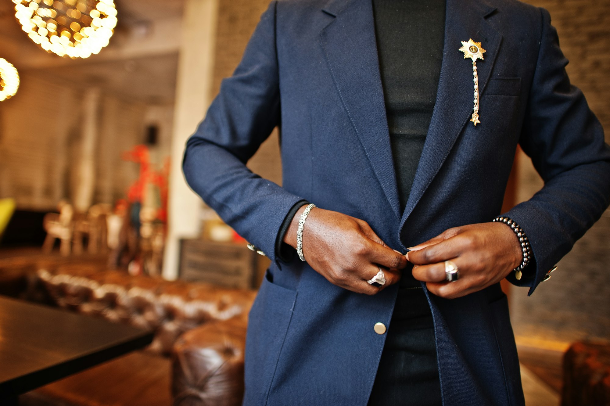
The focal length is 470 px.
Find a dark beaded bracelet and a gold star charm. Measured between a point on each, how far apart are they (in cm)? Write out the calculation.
Dark beaded bracelet: at (521, 242), depth ≈ 55.7 cm
Gold star charm: at (474, 55), depth ≈ 61.0 cm
Difference across the image ≈ 24.2 cm
Depth difference = 61.0 - 55.7 = 5.3 cm
Straight-line distance = √(difference across the image² + depth difference²) = √(24.2² + 5.3²) = 24.8 cm
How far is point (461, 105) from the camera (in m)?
0.59
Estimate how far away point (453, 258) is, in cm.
51.0
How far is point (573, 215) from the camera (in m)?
0.59
